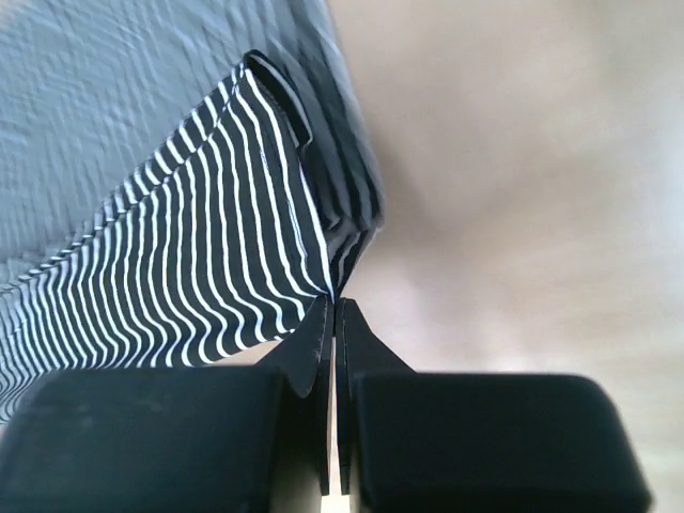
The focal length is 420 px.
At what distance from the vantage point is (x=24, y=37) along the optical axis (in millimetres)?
315

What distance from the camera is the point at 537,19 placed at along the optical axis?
0.162 m

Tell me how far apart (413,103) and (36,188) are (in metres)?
0.331

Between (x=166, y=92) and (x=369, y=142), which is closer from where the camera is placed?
(x=369, y=142)

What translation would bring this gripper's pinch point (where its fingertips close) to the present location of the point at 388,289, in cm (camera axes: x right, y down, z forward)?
(2.6, -0.1, 6.8)

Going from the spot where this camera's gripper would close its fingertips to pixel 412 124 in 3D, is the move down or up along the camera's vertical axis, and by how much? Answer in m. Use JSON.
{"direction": "up", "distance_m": 0.079}

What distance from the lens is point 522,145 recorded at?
0.571ft

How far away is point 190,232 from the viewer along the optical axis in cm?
26.4

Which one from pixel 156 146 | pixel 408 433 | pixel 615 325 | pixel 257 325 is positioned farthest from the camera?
pixel 156 146

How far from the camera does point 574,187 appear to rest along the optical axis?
0.551ft

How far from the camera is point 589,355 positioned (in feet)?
0.583

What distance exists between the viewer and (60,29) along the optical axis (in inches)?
11.61

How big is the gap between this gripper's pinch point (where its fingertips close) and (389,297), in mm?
75

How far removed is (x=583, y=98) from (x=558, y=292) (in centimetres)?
7.9

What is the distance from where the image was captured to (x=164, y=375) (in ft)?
0.113

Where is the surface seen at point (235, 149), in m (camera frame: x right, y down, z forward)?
(-0.060, -0.060, 0.234)

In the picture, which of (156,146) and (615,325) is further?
(156,146)

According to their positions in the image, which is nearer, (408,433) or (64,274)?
(408,433)

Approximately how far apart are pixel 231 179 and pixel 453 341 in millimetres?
150

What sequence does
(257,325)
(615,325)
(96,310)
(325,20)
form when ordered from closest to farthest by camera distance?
(615,325)
(325,20)
(257,325)
(96,310)

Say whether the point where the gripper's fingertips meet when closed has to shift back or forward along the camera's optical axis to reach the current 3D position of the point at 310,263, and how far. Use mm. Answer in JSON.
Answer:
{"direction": "forward", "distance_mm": 69}

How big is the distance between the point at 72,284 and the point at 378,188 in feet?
0.940

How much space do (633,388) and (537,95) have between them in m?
0.127

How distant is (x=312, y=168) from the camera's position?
21.4 centimetres

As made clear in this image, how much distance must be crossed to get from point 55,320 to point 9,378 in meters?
0.116

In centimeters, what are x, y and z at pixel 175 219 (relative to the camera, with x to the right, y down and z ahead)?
(-10.8, -2.3, 27.0)

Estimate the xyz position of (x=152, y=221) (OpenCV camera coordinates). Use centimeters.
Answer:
(-13.0, -2.3, 28.3)
